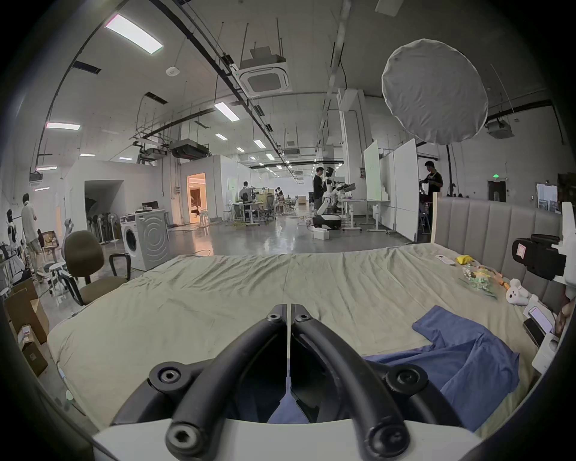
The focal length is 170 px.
### The point at (x=339, y=331): more than 30 cm from the lens or not?
(A) Yes
(B) No
A

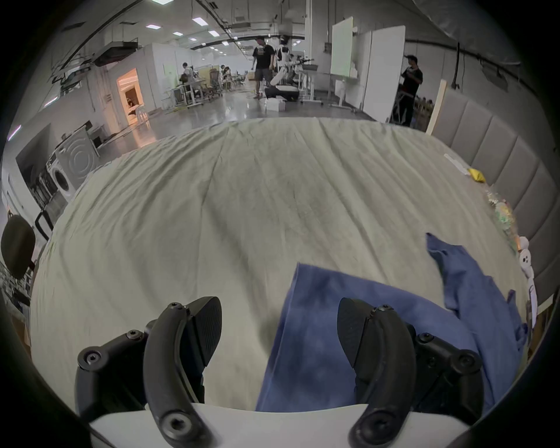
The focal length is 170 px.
### The point at (x=254, y=280): more than 30 cm from the lens or not?
(A) No
(B) Yes
A

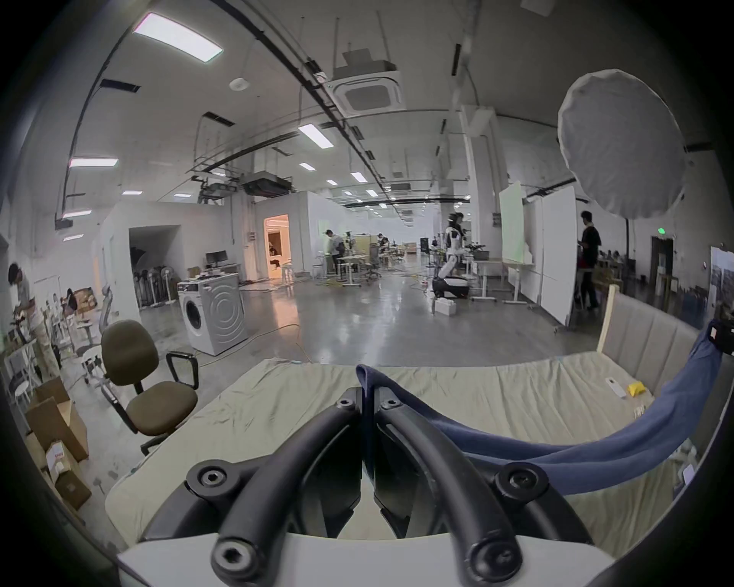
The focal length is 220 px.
### The point at (x=424, y=160): more than 400 cm from the lens or not?
(A) No
(B) Yes
B

